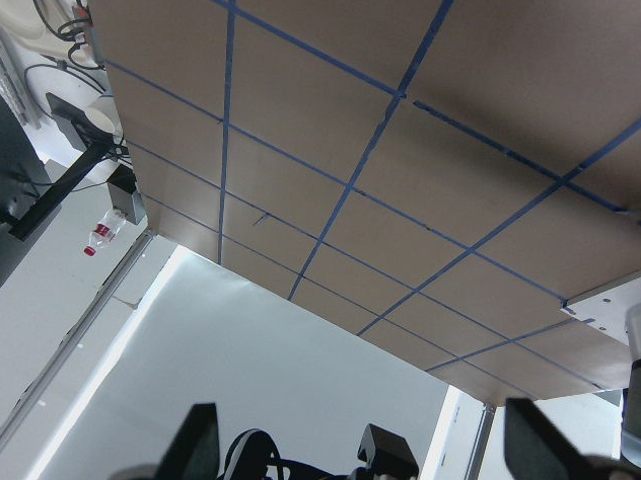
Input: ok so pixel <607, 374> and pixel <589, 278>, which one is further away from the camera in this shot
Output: pixel <607, 374>
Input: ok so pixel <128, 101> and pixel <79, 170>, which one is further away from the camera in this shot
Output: pixel <79, 170>
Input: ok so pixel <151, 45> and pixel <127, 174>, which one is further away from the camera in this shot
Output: pixel <127, 174>
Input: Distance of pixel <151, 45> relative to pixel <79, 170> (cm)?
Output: 57.9 cm
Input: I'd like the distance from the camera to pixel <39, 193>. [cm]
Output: 121.0 cm
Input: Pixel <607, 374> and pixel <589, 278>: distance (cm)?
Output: 36.3 cm
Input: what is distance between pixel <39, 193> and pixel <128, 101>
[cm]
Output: 50.3 cm
